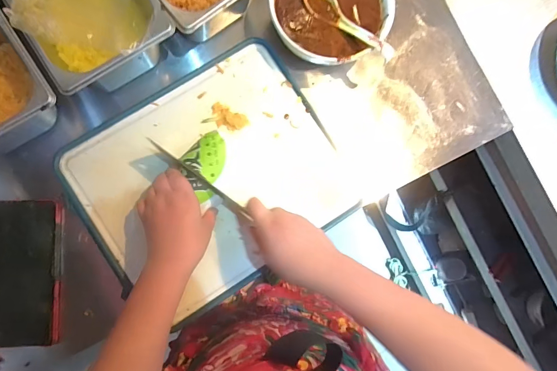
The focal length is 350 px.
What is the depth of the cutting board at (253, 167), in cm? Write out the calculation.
Edges: (102, 252), (311, 114)
Real span ≈ 36.2 cm
Apparent span = √((311 - 102)² + (252 - 114)²) = 250 px
Distance = focal length · real span / apparent span = 350 · 36.2 / 250 = 50.7 cm
